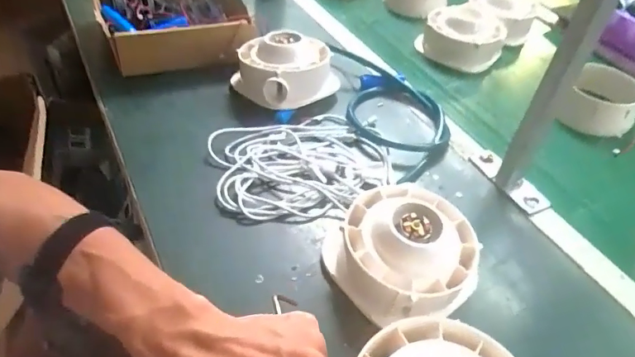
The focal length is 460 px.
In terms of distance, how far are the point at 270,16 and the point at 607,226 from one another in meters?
0.717

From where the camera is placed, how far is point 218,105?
65.6 cm

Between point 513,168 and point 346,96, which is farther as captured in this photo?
point 346,96

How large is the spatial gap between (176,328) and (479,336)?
0.209 metres

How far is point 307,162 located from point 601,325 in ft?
1.159

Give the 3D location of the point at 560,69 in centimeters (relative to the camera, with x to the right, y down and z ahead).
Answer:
(24.2, -10.9, 46.2)

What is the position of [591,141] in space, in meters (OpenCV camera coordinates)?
(0.382, -0.051, 0.648)

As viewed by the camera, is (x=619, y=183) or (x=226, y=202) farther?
(x=619, y=183)

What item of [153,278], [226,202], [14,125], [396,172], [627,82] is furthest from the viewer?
[14,125]

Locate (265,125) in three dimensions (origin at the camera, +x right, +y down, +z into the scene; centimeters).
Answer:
(-7.0, -7.2, 62.7)

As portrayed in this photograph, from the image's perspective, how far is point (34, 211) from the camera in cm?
33.7

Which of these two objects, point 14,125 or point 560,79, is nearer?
point 560,79

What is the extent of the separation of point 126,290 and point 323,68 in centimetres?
45.1

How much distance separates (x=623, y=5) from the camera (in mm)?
829

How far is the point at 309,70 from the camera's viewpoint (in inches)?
25.40

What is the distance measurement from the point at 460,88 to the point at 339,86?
0.206 metres

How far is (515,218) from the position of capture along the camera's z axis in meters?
0.549

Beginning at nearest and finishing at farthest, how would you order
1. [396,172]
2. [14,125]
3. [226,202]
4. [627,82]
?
[226,202], [396,172], [627,82], [14,125]

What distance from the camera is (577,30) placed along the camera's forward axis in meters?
0.437

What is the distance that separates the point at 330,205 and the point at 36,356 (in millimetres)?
649

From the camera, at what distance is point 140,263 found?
32.5 centimetres

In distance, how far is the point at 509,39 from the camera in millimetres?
893

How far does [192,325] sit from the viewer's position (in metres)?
0.287
